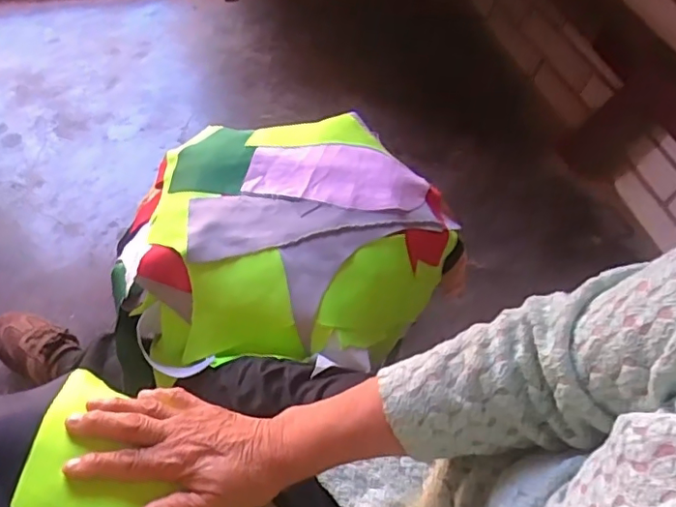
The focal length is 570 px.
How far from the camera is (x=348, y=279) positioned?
0.64 meters

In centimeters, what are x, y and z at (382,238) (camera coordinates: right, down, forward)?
(5.1, -1.8, 68.9)

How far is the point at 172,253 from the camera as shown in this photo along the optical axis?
0.64 meters

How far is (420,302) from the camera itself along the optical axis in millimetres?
699

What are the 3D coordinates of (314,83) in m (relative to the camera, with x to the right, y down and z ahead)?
(-0.067, -0.462, 1.561)

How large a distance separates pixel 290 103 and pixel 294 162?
2.641 ft

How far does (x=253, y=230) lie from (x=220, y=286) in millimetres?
80

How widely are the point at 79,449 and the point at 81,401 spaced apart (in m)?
0.04

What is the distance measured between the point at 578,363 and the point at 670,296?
0.08 metres

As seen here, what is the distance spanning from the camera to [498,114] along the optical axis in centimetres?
145.5

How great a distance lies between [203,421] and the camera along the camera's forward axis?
42.9 centimetres

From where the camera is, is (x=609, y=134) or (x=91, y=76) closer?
(x=609, y=134)

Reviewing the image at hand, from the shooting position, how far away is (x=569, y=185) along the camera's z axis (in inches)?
52.77

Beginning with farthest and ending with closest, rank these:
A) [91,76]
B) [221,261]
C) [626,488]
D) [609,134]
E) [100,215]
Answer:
[91,76] > [609,134] > [100,215] > [221,261] > [626,488]

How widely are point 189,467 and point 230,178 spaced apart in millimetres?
428

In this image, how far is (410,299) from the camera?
69.1 centimetres

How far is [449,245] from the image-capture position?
0.74 metres

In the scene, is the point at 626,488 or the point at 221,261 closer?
the point at 626,488

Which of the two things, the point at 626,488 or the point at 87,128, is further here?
the point at 87,128

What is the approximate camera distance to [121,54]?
5.025ft

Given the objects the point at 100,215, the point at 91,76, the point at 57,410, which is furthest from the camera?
the point at 91,76

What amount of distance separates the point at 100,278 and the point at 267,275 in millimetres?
495

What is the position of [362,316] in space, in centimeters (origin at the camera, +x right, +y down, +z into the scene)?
(2.5, 7.1, 64.8)
